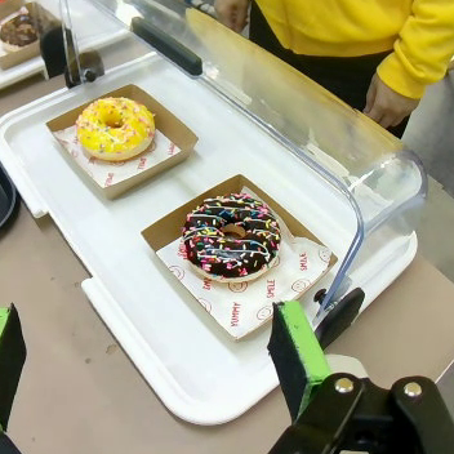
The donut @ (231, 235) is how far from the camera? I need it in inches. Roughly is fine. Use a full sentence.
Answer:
Measured from the camera, the donut @ (231, 235) is 18 inches away.
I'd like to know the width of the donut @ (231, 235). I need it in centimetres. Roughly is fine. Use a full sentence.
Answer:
The real width of the donut @ (231, 235) is roughly 9 centimetres.
